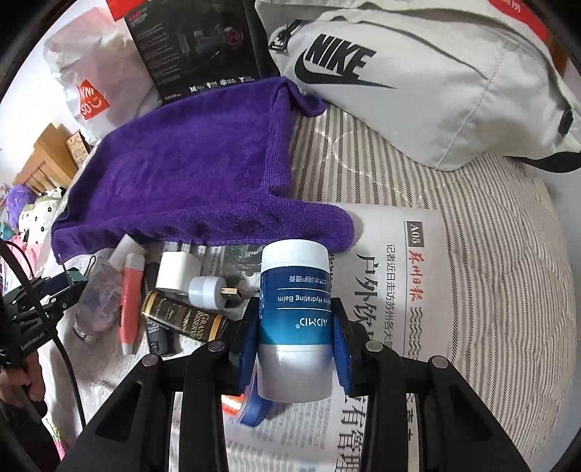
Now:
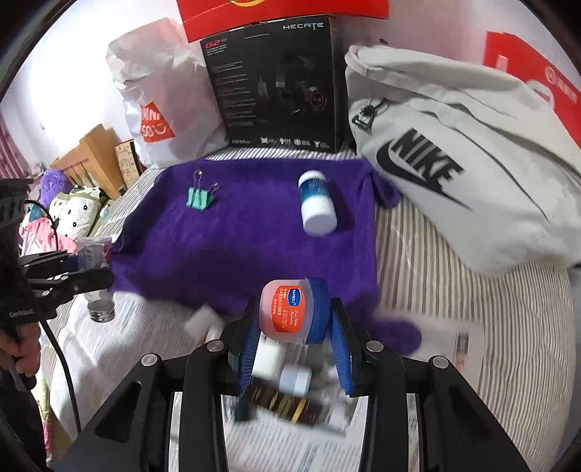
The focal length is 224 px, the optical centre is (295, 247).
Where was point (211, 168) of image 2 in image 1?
[142, 122]
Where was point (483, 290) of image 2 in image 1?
[435, 181]
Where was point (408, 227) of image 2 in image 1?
[335, 129]
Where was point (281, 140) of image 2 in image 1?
[208, 84]
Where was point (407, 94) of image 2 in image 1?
[319, 10]
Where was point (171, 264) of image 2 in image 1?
[107, 215]
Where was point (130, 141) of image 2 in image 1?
[79, 130]
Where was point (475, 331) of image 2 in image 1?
[431, 219]
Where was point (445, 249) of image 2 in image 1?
[381, 143]
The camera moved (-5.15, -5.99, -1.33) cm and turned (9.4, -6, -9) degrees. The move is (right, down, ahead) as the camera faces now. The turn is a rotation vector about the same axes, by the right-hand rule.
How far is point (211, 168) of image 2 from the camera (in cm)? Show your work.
Match in image 1: (142, 122)
Lens distortion: too large to triangulate
Depth by eye: about 31.7 cm
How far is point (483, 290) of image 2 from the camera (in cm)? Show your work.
Match in image 1: (435, 181)
Lens distortion: too large to triangulate
Depth by eye: about 18.3 cm
